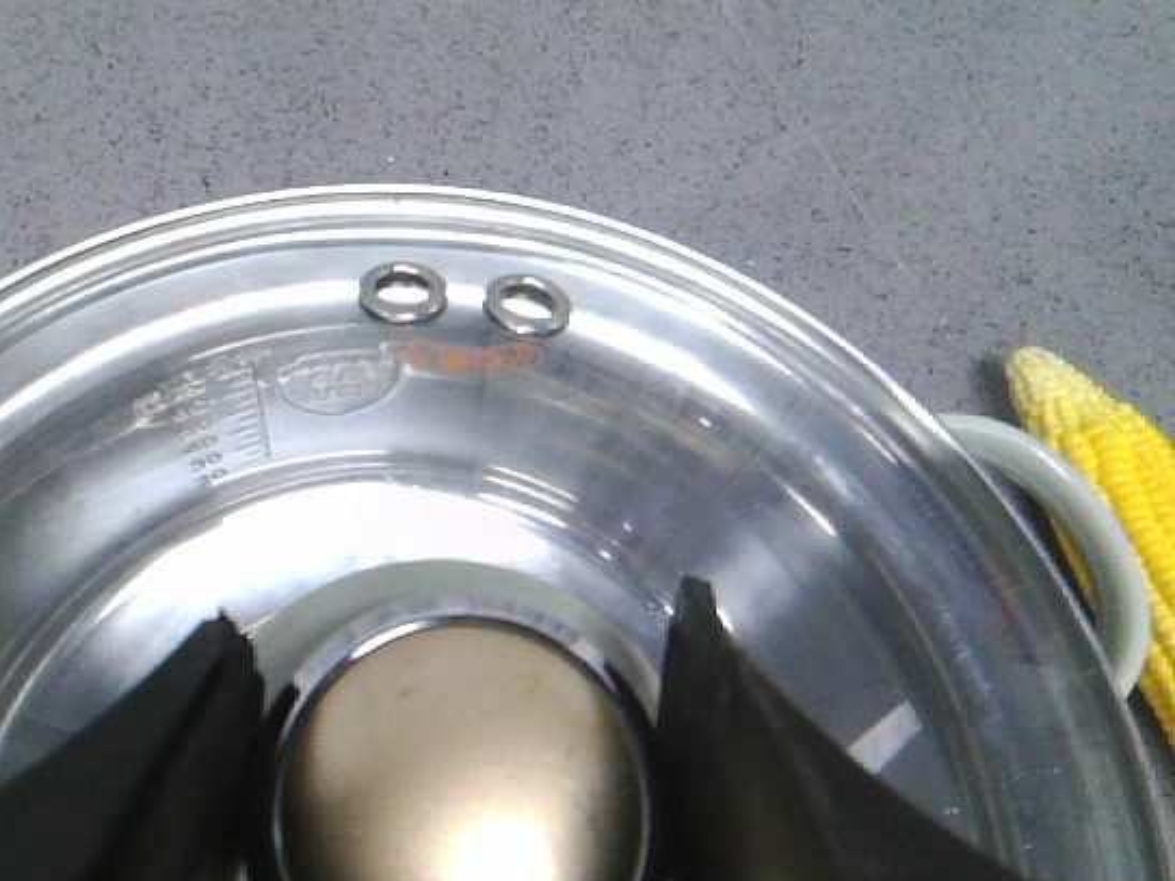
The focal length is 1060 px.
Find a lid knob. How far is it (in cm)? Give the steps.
Pixel: (455, 834)
Edge pixels: (275, 844), (647, 783)
Apparent span = √((647 - 275)² + (844 - 783)²) = 377 px
Physical span ≈ 3.7 cm
Depth = focal length × physical span / apparent span = 1060 × 3.7 / 377 = 10.4 cm
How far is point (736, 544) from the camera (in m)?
0.218
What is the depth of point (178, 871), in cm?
9.1
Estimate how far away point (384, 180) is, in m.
0.385
